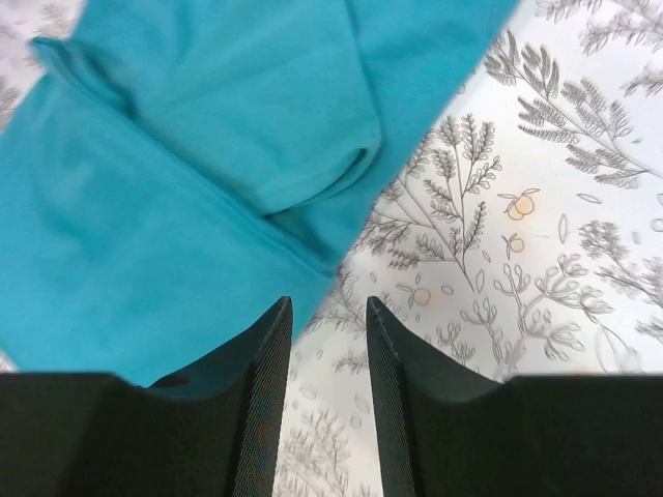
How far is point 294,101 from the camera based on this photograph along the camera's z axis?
8.53 inches

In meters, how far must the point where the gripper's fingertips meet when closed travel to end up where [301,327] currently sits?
0.083

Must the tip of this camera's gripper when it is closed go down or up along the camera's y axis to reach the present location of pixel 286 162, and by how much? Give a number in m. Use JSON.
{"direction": "up", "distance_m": 0.068}

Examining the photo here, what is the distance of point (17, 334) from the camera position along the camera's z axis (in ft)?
0.847

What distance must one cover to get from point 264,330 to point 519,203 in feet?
0.510

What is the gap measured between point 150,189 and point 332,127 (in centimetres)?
11.0

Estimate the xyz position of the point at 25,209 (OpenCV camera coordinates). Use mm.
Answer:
(-192, -27, 251)

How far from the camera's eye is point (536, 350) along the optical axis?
0.206 metres

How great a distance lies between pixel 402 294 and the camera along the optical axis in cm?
22.1

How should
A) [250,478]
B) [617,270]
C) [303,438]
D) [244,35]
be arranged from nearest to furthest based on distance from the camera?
[250,478] < [617,270] < [244,35] < [303,438]

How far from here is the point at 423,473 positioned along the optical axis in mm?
63

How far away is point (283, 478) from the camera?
0.796ft

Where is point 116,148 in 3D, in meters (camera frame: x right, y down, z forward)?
(-0.125, -0.061, 0.234)

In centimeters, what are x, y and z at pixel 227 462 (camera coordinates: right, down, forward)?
(-1.6, 3.2, 6.1)

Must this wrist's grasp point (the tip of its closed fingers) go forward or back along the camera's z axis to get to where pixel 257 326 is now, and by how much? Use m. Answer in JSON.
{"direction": "back", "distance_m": 0.038}

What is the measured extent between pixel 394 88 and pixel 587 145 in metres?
0.099

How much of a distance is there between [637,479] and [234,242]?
0.208m

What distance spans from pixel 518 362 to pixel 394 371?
6.10 inches

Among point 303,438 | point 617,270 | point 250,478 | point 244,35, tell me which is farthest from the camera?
point 303,438

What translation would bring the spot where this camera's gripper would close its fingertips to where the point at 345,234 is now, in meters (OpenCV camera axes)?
(0.009, -0.029, 0.070)

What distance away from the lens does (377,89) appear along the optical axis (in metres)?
0.209

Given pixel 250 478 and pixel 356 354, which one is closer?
pixel 250 478

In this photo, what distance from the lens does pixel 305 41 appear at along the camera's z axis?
0.696ft

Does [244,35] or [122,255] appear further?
[122,255]

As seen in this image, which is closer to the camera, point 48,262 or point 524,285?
point 524,285

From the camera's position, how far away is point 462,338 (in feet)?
0.702

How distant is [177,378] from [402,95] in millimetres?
179
